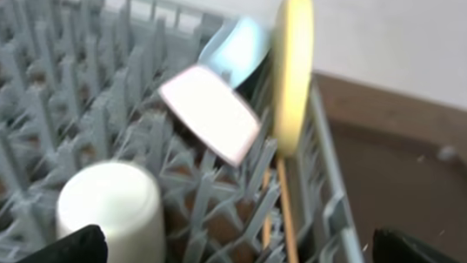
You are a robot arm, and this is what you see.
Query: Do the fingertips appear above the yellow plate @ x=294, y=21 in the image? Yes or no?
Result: No
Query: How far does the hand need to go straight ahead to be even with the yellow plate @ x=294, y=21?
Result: About 206 mm
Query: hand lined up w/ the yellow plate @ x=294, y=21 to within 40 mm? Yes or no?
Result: No
